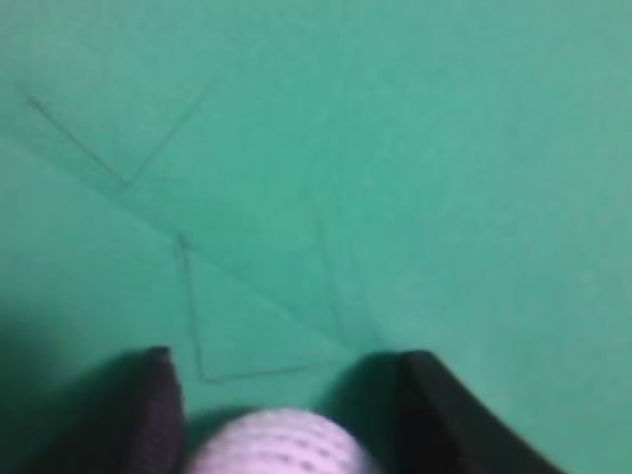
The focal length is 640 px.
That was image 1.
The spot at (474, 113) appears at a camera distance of 144 millimeters.
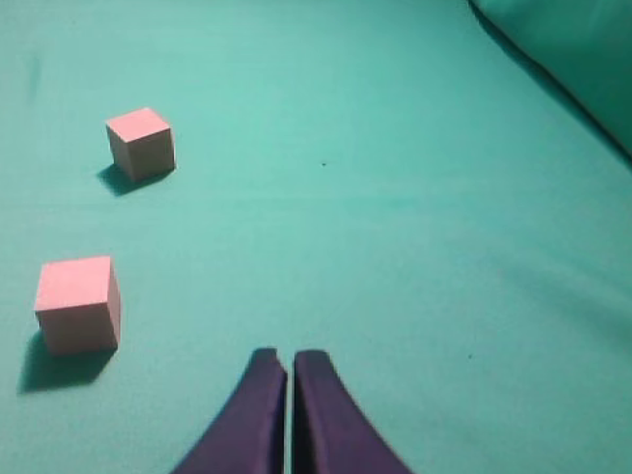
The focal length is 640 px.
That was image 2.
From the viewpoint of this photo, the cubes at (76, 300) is 262 millimeters away.
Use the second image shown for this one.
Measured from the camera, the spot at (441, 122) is 441 millimeters away.
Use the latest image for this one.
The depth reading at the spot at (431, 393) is 272 millimeters.
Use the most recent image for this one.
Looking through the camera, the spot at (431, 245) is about 342 millimeters away.
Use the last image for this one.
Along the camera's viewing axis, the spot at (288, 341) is 291 millimeters out.
